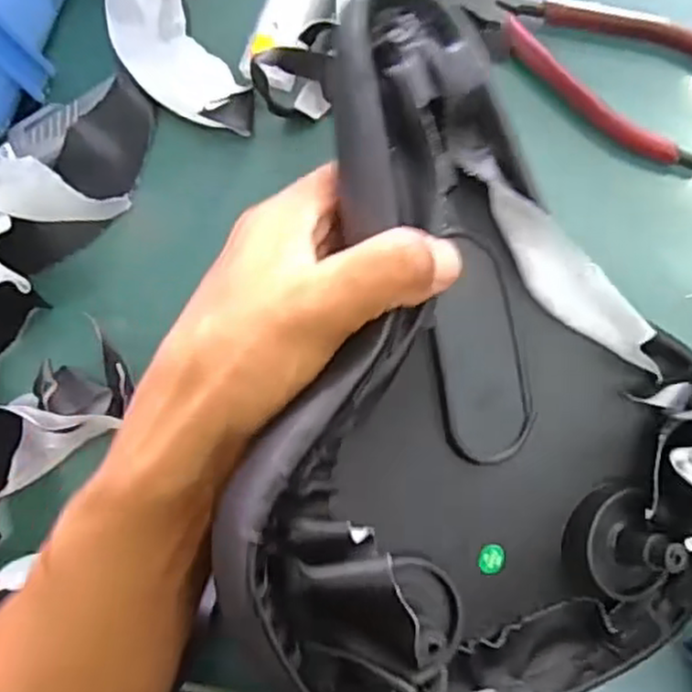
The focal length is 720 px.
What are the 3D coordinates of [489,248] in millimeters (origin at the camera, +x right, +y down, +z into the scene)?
(49, -33, 245)

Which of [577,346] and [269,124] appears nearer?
[577,346]

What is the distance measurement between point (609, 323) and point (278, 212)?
0.377 ft

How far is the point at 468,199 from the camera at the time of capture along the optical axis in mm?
247

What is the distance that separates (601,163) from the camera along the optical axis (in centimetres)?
32.7

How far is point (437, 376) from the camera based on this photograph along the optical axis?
0.23 metres

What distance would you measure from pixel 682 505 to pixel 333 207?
0.15 metres

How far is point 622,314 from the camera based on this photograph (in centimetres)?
23.4

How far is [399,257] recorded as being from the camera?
0.661ft

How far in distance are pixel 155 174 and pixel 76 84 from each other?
66mm

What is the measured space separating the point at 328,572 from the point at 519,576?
0.09 m

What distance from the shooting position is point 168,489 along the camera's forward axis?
0.22 meters

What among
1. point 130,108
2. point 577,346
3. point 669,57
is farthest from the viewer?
point 130,108

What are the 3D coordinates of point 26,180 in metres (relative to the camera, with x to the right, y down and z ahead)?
(-0.149, -0.077, 0.351)

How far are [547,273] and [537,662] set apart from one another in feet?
0.47

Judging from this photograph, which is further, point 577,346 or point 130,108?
point 130,108

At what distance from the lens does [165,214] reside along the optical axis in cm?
35.3

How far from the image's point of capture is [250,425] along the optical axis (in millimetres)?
213

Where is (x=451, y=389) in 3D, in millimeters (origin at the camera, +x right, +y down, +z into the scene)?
(35, 15, 237)

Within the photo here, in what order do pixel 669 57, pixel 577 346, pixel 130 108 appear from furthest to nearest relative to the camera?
pixel 130 108
pixel 669 57
pixel 577 346

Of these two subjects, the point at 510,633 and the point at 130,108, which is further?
the point at 130,108

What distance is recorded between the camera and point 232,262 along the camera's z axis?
0.763 ft

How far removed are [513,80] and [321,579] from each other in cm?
24.7
